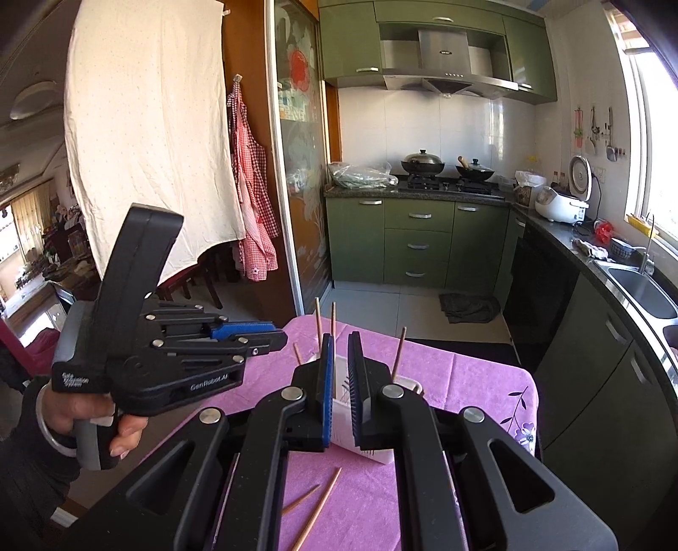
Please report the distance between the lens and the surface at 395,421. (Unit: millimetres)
approximately 70 millimetres
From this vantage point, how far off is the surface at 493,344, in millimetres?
approximately 1388 millimetres
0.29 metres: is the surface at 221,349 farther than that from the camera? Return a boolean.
false
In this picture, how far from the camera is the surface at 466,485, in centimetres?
approximately 5 centimetres
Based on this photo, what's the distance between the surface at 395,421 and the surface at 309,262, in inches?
approximately 62 inches
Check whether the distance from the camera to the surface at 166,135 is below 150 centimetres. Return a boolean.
true
